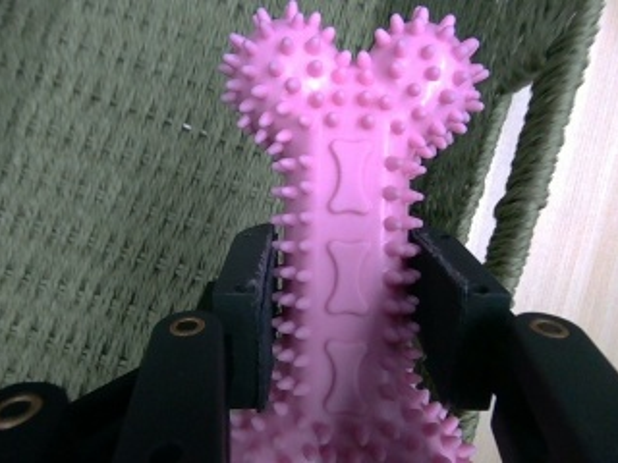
> Could you check if the spot at pixel <352, 373> is closer to the camera than 3.8 centimeters? Answer yes or no.
no
> Could you check if the spot at pixel <335, 357> is closer to the camera than 20 centimeters? Answer yes or no.
yes
> Could you check if the spot at pixel <533, 280> is closer to the camera than 46 centimeters? Answer yes or no.
yes
> Could you check if the spot at pixel <199, 255> is closer to the camera than 10 centimeters? Answer yes or no.
no
> Could you check if the spot at pixel <114, 355> is closer to the camera than 40 centimeters? Answer yes or no.
yes
> Could you check if the spot at pixel <194, 29> is closer to the camera than 10 centimeters? Answer yes or no.
no
> Work out how far the spot at pixel <588, 195> is from the camera's viewpoint. A rough figure will do.
24 centimeters
